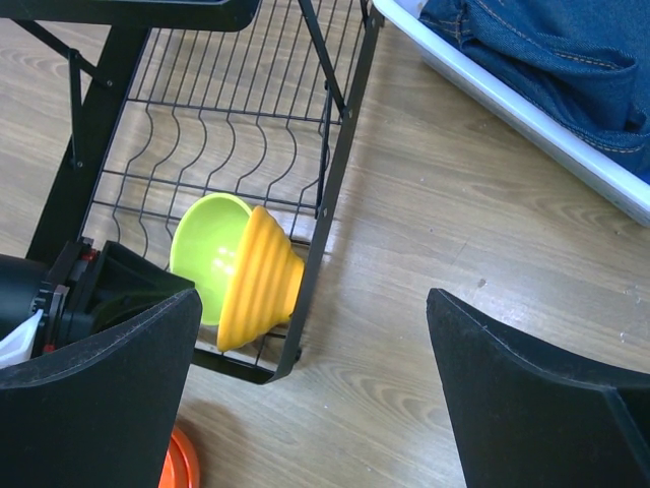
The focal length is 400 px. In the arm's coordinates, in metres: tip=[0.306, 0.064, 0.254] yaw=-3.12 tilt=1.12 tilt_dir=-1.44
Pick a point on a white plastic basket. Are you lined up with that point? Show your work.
White plastic basket: at (626, 190)
Spot straight below the gripper: (378, 323)
Gap right in the image ~ 0.175 m
Gap up in the image ~ 0.076 m
Image right, in the arm's axes = (cos(yaw), sin(yaw)) = (cos(-3.12), sin(-3.12)) = (-1.000, -0.022)
Image up, in the arm's axes = (-sin(yaw), cos(yaw)) = (0.022, -1.000)
Move = gap right * image right + gap up * image up = 0.175 * (-1.000, -0.022) + 0.076 * (0.022, -1.000) = (-0.173, -0.080) m
Goal = tip + move = (0.306, 0.064) + (-0.173, -0.080) = (0.133, -0.016) m
Distance to move = sqrt((-0.173)**2 + (-0.080)**2) = 0.191 m
Lined up (within 0.02 m)? 0.191 >= 0.02, so no
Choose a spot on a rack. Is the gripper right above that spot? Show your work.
Rack: at (247, 114)
Spot straight below the gripper: (378, 323)
Gap right in the image ~ -0.138 m
Gap up in the image ~ 0.235 m
Image right, in the arm's axes = (cos(yaw), sin(yaw)) = (cos(-3.12), sin(-3.12)) = (-1.000, -0.022)
Image up, in the arm's axes = (-sin(yaw), cos(yaw)) = (0.022, -1.000)
Move = gap right * image right + gap up * image up = -0.138 * (-1.000, -0.022) + 0.235 * (0.022, -1.000) = (0.143, -0.232) m
Goal = tip + move = (0.306, 0.064) + (0.143, -0.232) = (0.449, -0.168) m
Distance to move = sqrt(0.143**2 + (-0.232)**2) = 0.273 m
Lined up (within 0.02 m)? 0.273 >= 0.02, so no
